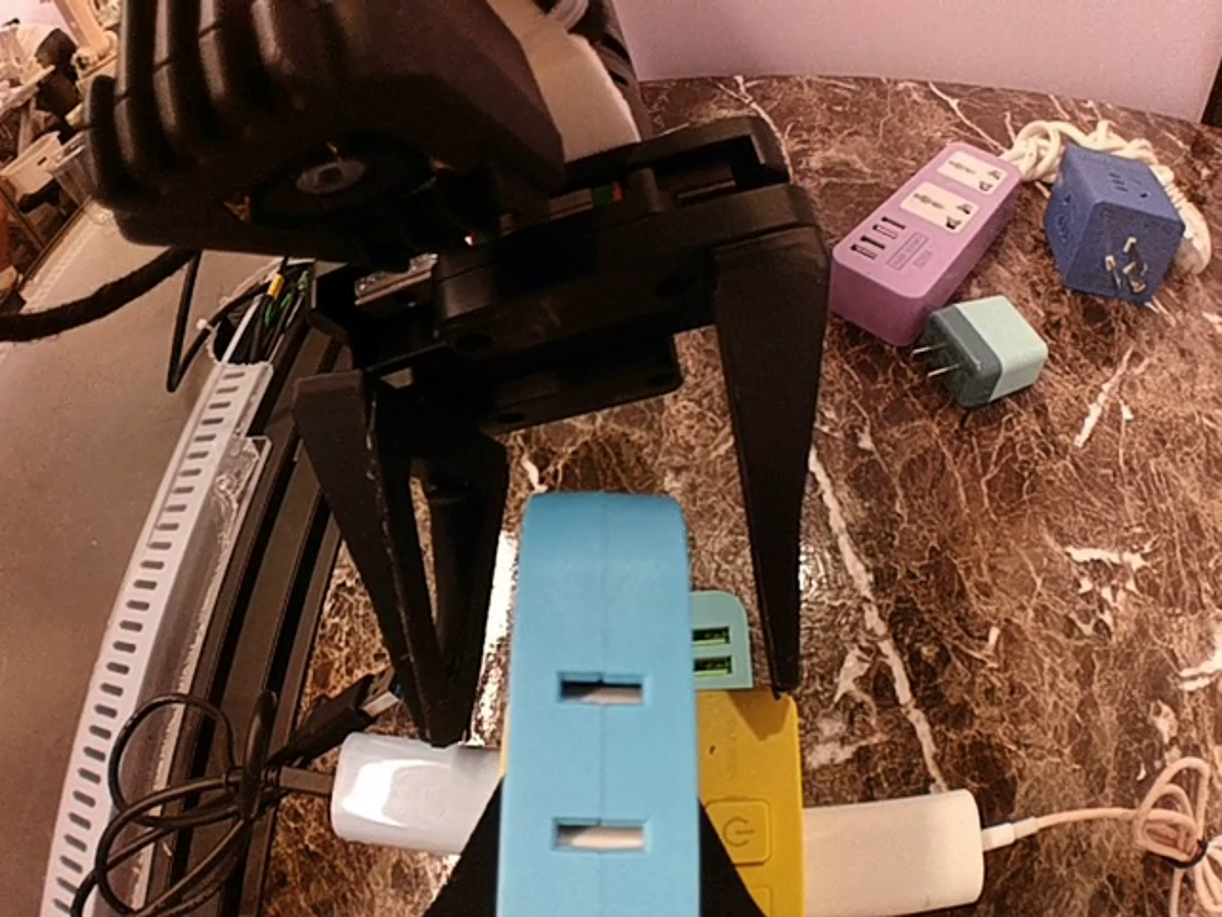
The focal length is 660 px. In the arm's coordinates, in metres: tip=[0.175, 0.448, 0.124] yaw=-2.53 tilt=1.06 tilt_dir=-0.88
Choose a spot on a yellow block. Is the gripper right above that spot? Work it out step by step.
Yellow block: pixel (749, 726)
Where the gripper would land: (595, 792)
Error right in the picture ≈ 0.027 m
Error up in the picture ≈ 0.014 m
Picture right, in the arm's axes = (cos(yaw), sin(yaw)) = (cos(-2.53), sin(-2.53)) = (-0.819, -0.574)
Picture up, in the arm's axes = (-sin(yaw), cos(yaw)) = (0.574, -0.819)
Move = error right × picture right + error up × picture up = 0.027 × (-0.819, -0.574) + 0.014 × (0.574, -0.819) = (-0.014, -0.027) m
Goal = tip + move = (0.175, 0.448) + (-0.014, -0.027) = (0.161, 0.421) m
Length of the move = √((-0.014)² + (-0.027)²) = 0.030 m
Lined up (within 0.02 m)? 0.030 ≥ 0.02, so no
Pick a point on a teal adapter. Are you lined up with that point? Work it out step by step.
Teal adapter: pixel (986, 354)
Where the gripper would land: (595, 792)
Error right in the picture ≈ 0.152 m
Error up in the picture ≈ 0.159 m
Picture right, in the arm's axes = (cos(yaw), sin(yaw)) = (cos(-2.53), sin(-2.53)) = (-0.819, -0.574)
Picture up, in the arm's axes = (-sin(yaw), cos(yaw)) = (0.574, -0.819)
Move = error right × picture right + error up × picture up = 0.152 × (-0.819, -0.574) + 0.159 × (0.574, -0.819) = (-0.033, -0.217) m
Goal = tip + move = (0.175, 0.448) + (-0.033, -0.217) = (0.142, 0.231) m
Length of the move = √((-0.033)² + (-0.217)²) = 0.219 m
Lined up (within 0.02 m)? 0.219 ≥ 0.02, so no
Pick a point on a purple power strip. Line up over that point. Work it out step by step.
Purple power strip: pixel (898, 268)
Where the gripper would land: (595, 792)
Error right in the picture ≈ 0.126 m
Error up in the picture ≈ 0.210 m
Picture right, in the arm's axes = (cos(yaw), sin(yaw)) = (cos(-2.53), sin(-2.53)) = (-0.819, -0.574)
Picture up, in the arm's axes = (-sin(yaw), cos(yaw)) = (0.574, -0.819)
Move = error right × picture right + error up × picture up = 0.126 × (-0.819, -0.574) + 0.210 × (0.574, -0.819) = (0.017, -0.244) m
Goal = tip + move = (0.175, 0.448) + (0.017, -0.244) = (0.192, 0.204) m
Length of the move = √(0.017² + (-0.244)²) = 0.245 m
Lined up before the move (within 0.02 m)? 0.245 ≥ 0.02, so no
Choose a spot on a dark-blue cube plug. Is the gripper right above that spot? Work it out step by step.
Dark-blue cube plug: pixel (1114, 228)
Where the gripper would land: (595, 792)
Error right in the picture ≈ 0.255 m
Error up in the picture ≈ 0.223 m
Picture right, in the arm's axes = (cos(yaw), sin(yaw)) = (cos(-2.53), sin(-2.53)) = (-0.819, -0.574)
Picture up, in the arm's axes = (-sin(yaw), cos(yaw)) = (0.574, -0.819)
Move = error right × picture right + error up × picture up = 0.255 × (-0.819, -0.574) + 0.223 × (0.574, -0.819) = (-0.081, -0.329) m
Goal = tip + move = (0.175, 0.448) + (-0.081, -0.329) = (0.094, 0.119) m
Length of the move = √((-0.081)² + (-0.329)²) = 0.339 m
Lined up (within 0.02 m)? 0.339 ≥ 0.02, so no
